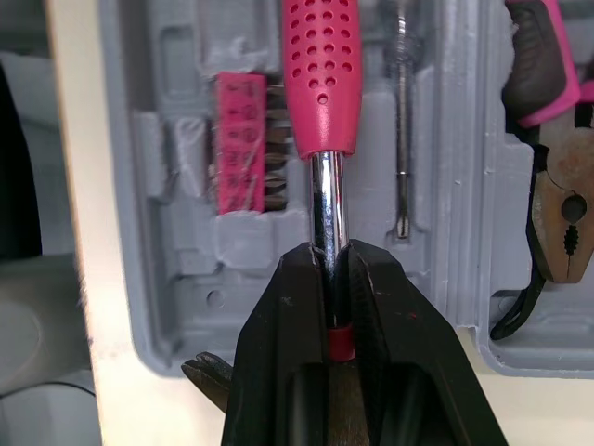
Distance (the hammer @ (320, 65), pixel (477, 177)): 67 mm
depth at pixel (477, 177): 124 mm
distance from camera to pixel (282, 166): 132 mm
distance camera to the hammer @ (320, 65): 97 mm
pixel (451, 271) distance from lens: 130 mm
range pixel (505, 360) to pixel (282, 166): 109 mm
pixel (283, 212) depth (from camera): 133 mm
